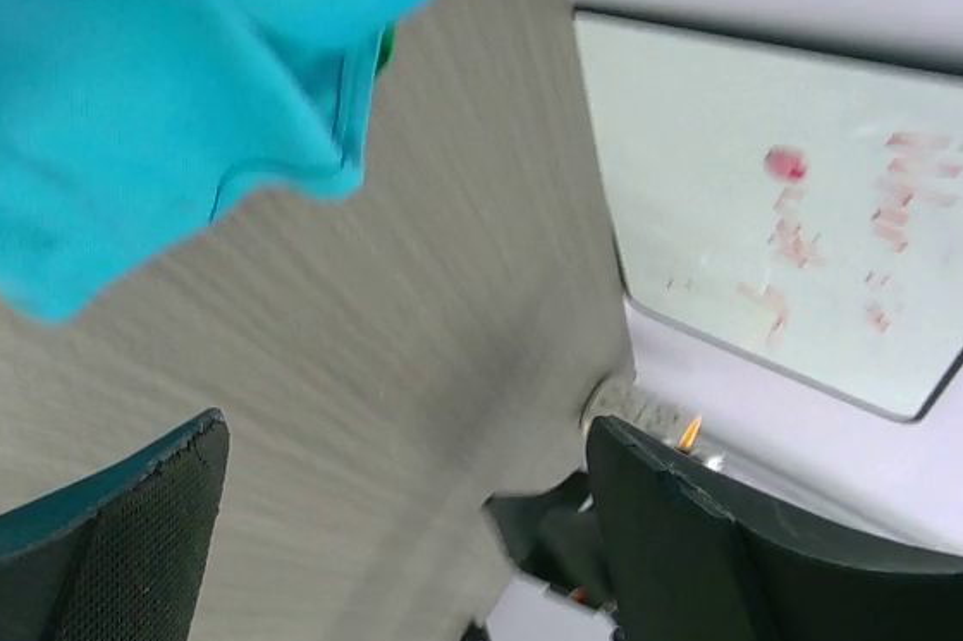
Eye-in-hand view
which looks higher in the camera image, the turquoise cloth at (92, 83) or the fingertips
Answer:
the turquoise cloth at (92, 83)
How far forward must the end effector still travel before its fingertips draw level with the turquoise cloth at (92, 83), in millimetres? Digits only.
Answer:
102
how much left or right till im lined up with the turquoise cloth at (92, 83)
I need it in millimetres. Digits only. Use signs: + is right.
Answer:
-94
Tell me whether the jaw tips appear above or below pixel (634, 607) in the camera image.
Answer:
above
